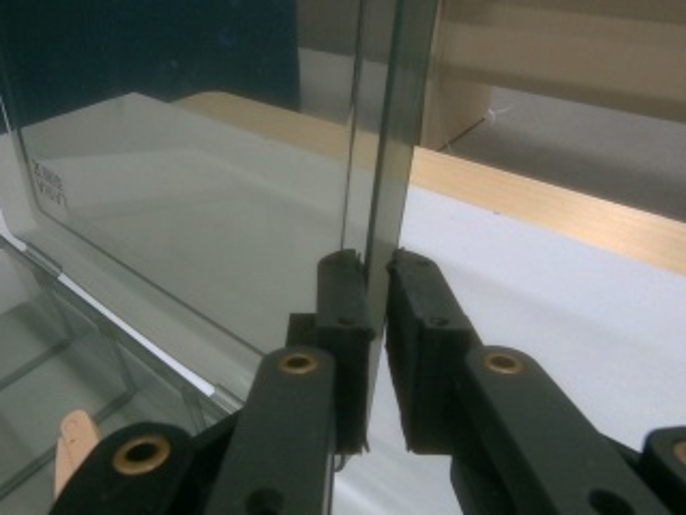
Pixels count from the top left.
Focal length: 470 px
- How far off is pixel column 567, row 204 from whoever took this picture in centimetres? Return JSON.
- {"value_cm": 34.1}
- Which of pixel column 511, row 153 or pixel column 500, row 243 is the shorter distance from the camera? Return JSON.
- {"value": "pixel column 500, row 243"}
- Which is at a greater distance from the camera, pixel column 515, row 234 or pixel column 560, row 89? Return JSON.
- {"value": "pixel column 560, row 89"}
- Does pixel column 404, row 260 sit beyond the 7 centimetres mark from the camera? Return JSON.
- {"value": true}
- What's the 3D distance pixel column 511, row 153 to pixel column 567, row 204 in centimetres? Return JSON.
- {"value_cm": 157.7}
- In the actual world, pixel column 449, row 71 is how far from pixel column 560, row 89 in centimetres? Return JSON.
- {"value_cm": 36.1}
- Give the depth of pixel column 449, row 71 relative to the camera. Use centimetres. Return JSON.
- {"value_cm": 156.2}
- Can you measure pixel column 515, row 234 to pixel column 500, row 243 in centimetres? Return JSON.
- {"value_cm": 1.4}
